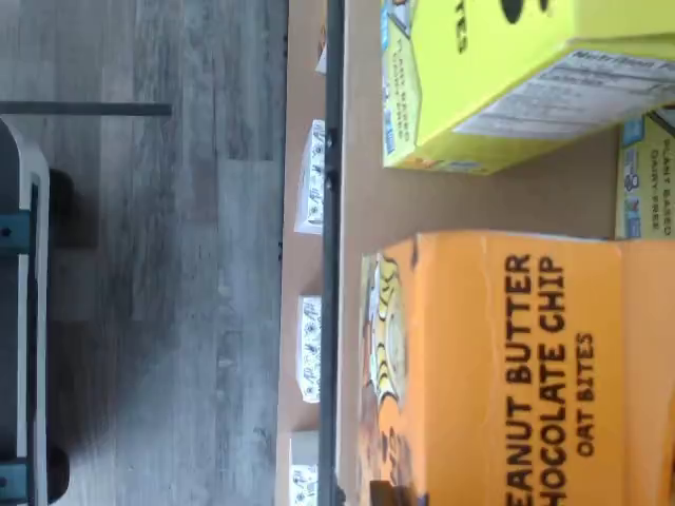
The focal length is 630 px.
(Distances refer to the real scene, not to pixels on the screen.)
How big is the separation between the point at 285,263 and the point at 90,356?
32.3 cm

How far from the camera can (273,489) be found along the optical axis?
3.224 feet

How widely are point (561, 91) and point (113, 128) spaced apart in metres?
0.918

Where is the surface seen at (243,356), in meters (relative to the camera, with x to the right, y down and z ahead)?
(-0.160, 0.143, 0.984)

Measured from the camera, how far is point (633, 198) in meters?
0.277

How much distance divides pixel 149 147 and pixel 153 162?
25mm

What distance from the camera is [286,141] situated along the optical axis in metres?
0.936

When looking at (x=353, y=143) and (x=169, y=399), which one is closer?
(x=353, y=143)

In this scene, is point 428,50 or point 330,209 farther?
point 330,209

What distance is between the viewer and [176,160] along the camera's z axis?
97.8cm

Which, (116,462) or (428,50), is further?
(116,462)

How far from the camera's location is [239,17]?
3.285ft

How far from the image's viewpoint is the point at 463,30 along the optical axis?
0.597 ft

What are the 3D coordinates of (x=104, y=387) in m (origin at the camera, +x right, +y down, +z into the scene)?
(-0.359, 0.182, 0.952)

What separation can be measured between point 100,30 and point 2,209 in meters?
0.459

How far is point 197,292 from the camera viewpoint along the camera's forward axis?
97.6 centimetres

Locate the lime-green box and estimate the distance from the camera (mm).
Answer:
(496, 73), 163 mm

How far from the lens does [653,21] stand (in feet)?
0.420
